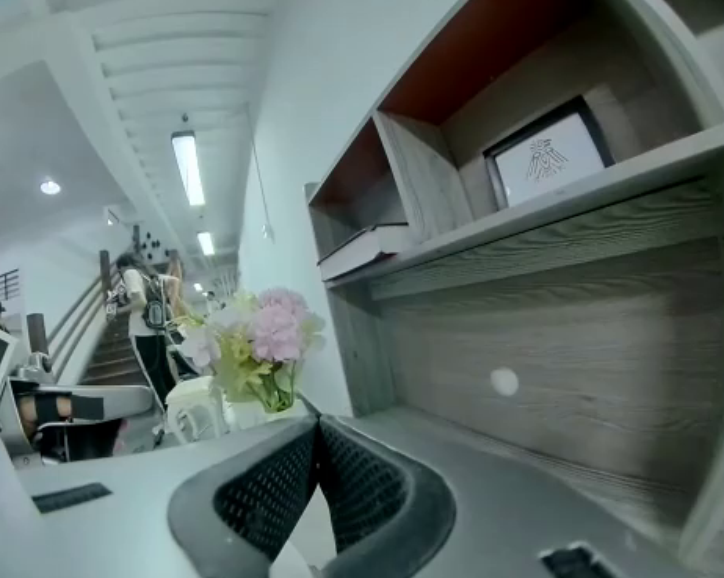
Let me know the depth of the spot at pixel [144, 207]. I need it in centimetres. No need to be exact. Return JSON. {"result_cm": 210}
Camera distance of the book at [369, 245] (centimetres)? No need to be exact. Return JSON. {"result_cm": 35}
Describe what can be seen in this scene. A gripper's dark mesh-lined fingers are in front of a grey wood-look desk and shelf unit in a bright indoor space. A framed picture sits on the shelf, and a bunch of pink and white flowers stands beside the unit. In the background there are people near a staircase, with long lights hanging from the ceiling.
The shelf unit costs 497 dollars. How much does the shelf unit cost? 497 dollars
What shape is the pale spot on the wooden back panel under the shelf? The pale spot is round.
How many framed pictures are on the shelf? There is one framed picture on the shelf.
